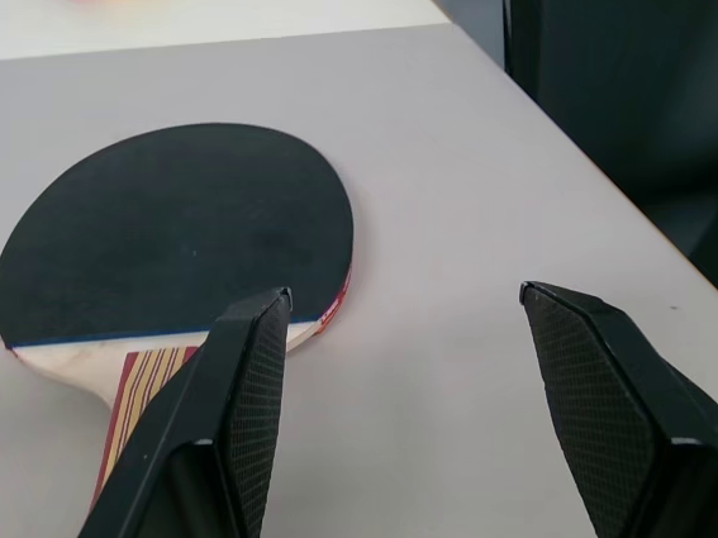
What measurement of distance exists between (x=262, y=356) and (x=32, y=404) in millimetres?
161

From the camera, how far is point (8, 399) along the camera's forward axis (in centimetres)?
19.2

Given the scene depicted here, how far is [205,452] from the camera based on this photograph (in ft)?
0.198

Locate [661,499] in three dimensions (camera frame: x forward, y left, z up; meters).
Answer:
(0.063, -0.038, -0.029)

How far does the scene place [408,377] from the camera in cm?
18.8

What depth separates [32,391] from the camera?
19.5 centimetres

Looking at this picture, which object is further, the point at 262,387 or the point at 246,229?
the point at 246,229

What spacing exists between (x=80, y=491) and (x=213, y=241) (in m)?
0.118

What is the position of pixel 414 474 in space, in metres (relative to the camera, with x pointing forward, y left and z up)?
(0.158, -0.018, -0.064)

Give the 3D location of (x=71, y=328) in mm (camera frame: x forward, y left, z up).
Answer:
(205, 119, -25)

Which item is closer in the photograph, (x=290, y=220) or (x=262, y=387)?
(x=262, y=387)

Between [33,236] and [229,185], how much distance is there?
98 mm

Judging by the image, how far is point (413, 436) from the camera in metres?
0.168

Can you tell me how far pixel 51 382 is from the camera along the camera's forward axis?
0.649 feet

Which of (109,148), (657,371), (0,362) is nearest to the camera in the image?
(657,371)

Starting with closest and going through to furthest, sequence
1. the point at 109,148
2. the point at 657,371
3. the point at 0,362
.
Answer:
the point at 657,371 < the point at 0,362 < the point at 109,148

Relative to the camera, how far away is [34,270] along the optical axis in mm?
226

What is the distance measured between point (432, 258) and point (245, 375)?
0.583 ft

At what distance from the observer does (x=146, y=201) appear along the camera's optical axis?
26.2cm

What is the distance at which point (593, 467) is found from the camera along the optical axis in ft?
0.250

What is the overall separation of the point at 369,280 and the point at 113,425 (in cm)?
11.9

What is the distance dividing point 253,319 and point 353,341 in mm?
127

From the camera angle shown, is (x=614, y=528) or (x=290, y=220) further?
(x=290, y=220)
